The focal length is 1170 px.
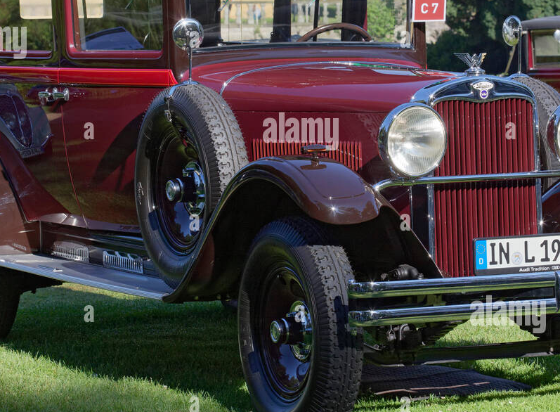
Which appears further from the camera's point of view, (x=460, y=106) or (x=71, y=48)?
(x=71, y=48)

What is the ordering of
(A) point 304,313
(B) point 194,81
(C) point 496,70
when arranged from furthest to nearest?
(C) point 496,70 > (B) point 194,81 > (A) point 304,313

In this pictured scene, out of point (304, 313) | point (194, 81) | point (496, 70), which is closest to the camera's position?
point (304, 313)

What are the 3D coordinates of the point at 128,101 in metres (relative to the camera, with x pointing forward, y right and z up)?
(5.93, -0.76, 0.53)

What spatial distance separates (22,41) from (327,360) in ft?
10.4

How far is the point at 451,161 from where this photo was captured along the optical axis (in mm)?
4821

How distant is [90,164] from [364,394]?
1.95 m

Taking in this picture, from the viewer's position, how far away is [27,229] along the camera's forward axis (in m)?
6.61

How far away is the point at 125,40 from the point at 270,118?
3.75ft

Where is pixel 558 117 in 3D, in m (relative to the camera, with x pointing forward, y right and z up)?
(4.96, 1.19, 0.37)

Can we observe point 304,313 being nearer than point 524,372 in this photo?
Yes

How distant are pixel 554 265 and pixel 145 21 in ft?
8.00

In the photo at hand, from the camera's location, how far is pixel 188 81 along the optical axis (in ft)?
18.0

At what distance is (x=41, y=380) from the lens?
570 centimetres

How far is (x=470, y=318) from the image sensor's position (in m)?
4.45

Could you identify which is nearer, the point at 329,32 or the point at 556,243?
the point at 556,243

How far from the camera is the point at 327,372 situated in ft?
14.6

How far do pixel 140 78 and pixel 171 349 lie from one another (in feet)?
5.15

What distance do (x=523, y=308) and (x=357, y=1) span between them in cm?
234

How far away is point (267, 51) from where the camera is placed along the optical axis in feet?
19.4

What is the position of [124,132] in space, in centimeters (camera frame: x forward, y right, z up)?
(597, -79, 37)

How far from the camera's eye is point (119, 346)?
21.6 feet

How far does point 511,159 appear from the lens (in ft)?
16.2
